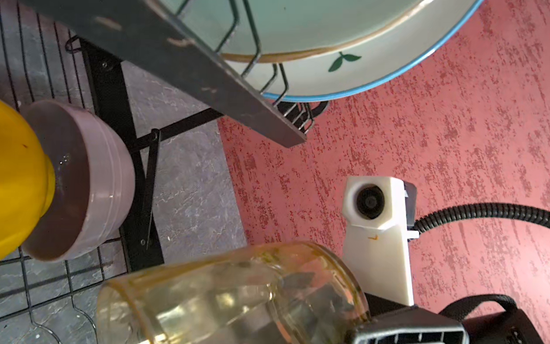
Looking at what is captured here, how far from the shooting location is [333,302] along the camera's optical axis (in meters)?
0.114

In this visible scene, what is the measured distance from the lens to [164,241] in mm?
414

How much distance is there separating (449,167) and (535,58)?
23.4 centimetres

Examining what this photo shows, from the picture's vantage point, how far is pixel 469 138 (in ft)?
2.082

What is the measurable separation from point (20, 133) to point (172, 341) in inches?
6.19

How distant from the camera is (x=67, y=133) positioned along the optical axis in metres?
0.198

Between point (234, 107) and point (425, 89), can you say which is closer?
point (234, 107)

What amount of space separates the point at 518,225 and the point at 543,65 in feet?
0.936

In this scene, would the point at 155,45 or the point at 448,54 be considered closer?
the point at 155,45

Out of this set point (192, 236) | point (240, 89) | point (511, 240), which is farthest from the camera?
point (511, 240)

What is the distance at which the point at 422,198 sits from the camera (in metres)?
0.653

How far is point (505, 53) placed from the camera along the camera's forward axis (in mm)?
624

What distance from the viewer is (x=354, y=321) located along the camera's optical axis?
0.375 feet

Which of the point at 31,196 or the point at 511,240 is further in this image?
the point at 511,240

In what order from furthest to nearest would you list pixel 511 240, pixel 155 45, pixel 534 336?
pixel 511 240 > pixel 534 336 > pixel 155 45

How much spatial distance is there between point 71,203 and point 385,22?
20.5 cm

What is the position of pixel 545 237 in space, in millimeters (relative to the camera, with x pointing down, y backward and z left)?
(119, -596, -510)

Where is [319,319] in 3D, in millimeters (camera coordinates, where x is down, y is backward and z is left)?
(50, -106, -16)

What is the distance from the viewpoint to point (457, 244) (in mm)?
634

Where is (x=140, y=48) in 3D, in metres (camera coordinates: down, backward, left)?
(-0.029, -0.074, 0.034)

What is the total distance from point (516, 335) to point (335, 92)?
0.183m

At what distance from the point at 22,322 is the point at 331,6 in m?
0.305

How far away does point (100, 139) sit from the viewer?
0.202 metres
